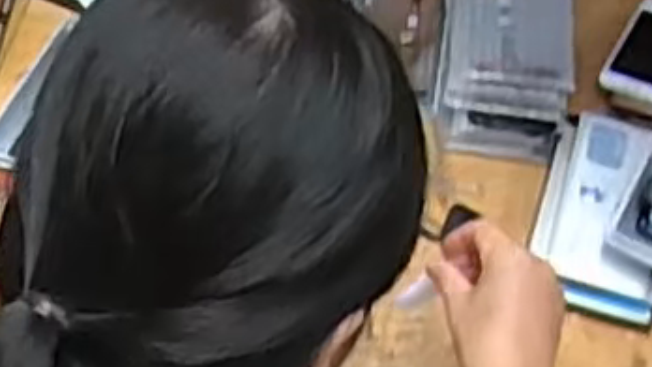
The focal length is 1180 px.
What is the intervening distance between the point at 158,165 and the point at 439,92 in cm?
58.7

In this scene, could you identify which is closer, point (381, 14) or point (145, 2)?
point (145, 2)

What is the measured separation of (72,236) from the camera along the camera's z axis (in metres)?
0.418

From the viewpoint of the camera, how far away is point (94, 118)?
0.419 metres

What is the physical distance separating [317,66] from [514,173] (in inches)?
22.31

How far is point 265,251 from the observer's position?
0.421 metres

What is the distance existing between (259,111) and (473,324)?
33.2 centimetres

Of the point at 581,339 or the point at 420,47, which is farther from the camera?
the point at 420,47

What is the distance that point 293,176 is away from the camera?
1.360ft

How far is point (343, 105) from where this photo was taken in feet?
1.384

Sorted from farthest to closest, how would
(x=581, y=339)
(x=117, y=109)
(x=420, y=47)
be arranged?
1. (x=420, y=47)
2. (x=581, y=339)
3. (x=117, y=109)

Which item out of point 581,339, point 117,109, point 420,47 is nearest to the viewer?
point 117,109

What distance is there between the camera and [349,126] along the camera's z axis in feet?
1.387

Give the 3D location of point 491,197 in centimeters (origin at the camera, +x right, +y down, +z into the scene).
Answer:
(13.2, 1.1, 95.4)

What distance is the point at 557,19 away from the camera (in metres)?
0.949

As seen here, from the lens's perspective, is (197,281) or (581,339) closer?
(197,281)

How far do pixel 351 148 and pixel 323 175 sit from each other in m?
0.015

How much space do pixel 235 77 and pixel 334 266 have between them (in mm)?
80

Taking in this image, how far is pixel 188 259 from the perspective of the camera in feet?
1.365

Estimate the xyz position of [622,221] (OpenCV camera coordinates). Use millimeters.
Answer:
(218, 28, 888)

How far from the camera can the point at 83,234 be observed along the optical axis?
41.6cm

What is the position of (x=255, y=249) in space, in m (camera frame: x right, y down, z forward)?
(-0.025, 0.024, 0.420)
